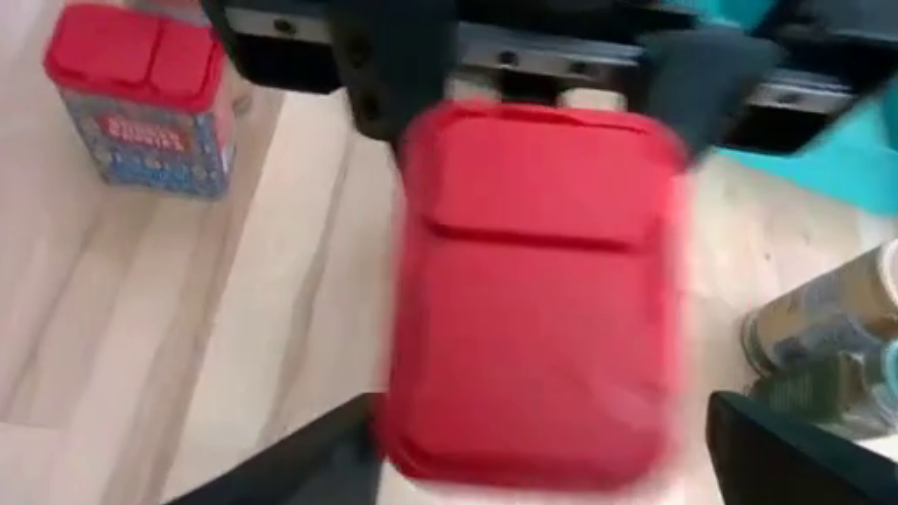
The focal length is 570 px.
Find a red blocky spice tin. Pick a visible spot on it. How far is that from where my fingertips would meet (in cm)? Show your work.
Where the fingertips would meet: pixel (544, 416), depth ≈ 10.9 cm
Red blocky spice tin: pixel (528, 400), depth ≈ 8.5 cm
Ahead = object depth − fingertip depth = 8.5 − 10.9 = -2.4 cm
Right of the fingertips ≈ -0.5 cm
Down from the fingertips ≈ -0.6 cm
Distance = √(ahead² + right² + down²) = √((-2.4)² + (-0.5)² + (-0.6)²) = 2.5 cm
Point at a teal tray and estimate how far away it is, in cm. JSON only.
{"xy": [891, 160], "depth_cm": 43.9}
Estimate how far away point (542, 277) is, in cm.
8.9
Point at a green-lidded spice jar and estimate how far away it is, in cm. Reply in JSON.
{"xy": [870, 393], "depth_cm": 29.5}
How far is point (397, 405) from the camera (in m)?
0.084
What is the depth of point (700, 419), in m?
0.371
